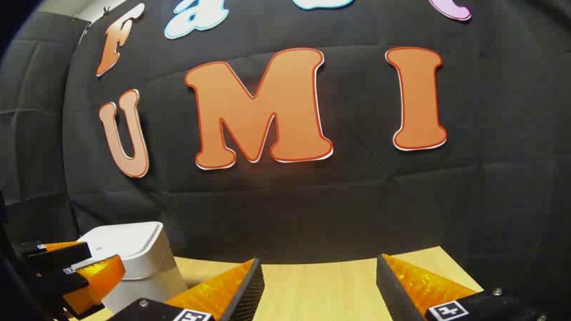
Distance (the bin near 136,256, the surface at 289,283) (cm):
43.9
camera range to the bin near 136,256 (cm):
30.4
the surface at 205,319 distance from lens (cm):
6.6
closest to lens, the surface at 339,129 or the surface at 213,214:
surface at 339,129
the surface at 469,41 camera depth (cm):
42.5
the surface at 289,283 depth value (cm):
57.4
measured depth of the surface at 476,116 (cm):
47.1
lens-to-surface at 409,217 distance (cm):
57.0
